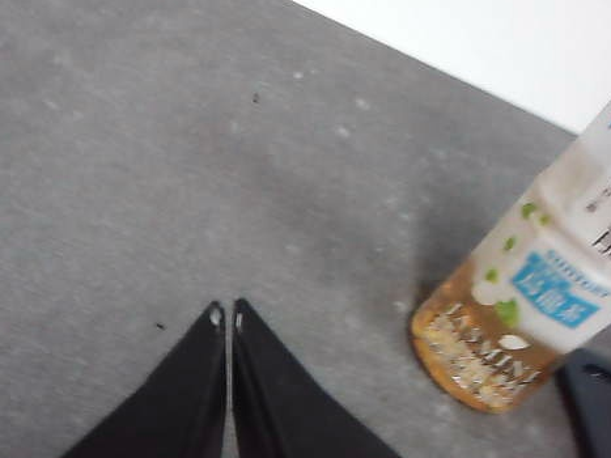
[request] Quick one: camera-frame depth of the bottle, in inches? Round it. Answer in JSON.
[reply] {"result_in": 10}
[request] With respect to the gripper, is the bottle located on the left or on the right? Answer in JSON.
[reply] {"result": "right"}
